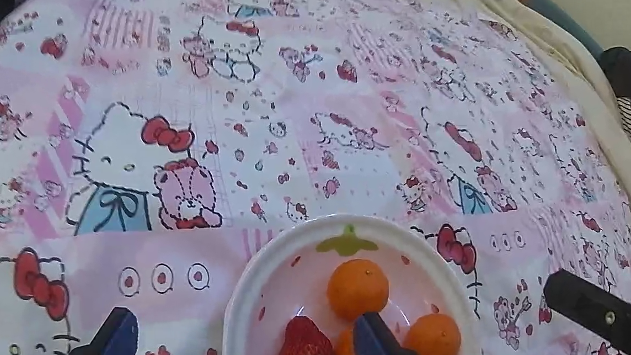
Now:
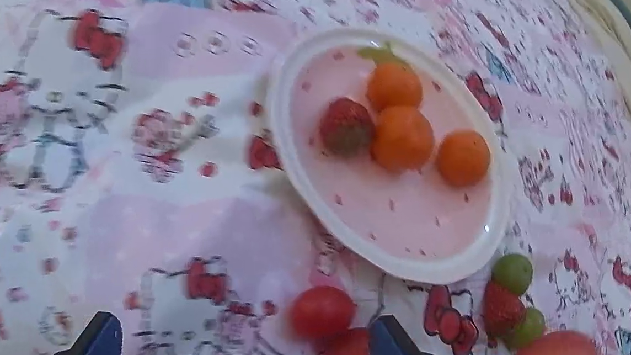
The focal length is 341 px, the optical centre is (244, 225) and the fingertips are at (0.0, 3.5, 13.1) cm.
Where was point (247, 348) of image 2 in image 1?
out of view
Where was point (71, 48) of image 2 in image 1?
[17, 295]
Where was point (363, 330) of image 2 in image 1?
out of view
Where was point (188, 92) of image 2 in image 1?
[141, 344]
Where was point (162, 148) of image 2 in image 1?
out of view
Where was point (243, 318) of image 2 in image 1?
out of view
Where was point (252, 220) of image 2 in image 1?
out of view
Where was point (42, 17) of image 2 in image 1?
out of view
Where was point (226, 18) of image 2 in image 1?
[169, 240]
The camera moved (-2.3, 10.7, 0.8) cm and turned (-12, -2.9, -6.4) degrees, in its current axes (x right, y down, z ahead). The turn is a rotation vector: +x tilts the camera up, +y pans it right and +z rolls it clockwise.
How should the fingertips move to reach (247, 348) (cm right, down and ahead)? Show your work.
Match in image 1: out of view, so can't triangulate
Depth by eye ≈ 16.0 cm
Right of the camera ≈ 0.2 cm
Down from the camera ≈ 6.0 cm
From the fingertips = (right, down, depth) - fingertips = (0.2, 6.0, 16.0) - (0.0, 3.5, 13.1) = (0.2, 2.5, 2.9) cm
Between the fingers? no
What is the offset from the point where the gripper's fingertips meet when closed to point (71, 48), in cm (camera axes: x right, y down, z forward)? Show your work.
Match in image 1: (17, 295)
Lens distortion: too large to triangulate
Depth by eye ≈ 18.0 cm
Right of the camera ≈ -11.3 cm
Down from the camera ≈ -11.6 cm
From the fingertips = (right, down, depth) - fingertips = (-11.3, -11.6, 18.0) - (0.0, 3.5, 13.1) = (-11.3, -15.1, 4.9) cm
Between the fingers? no
